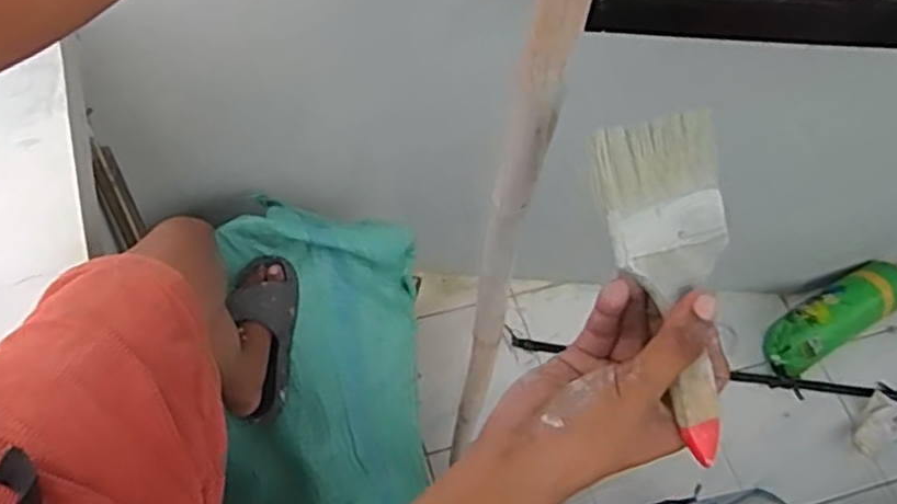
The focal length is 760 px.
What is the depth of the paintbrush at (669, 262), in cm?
37.5
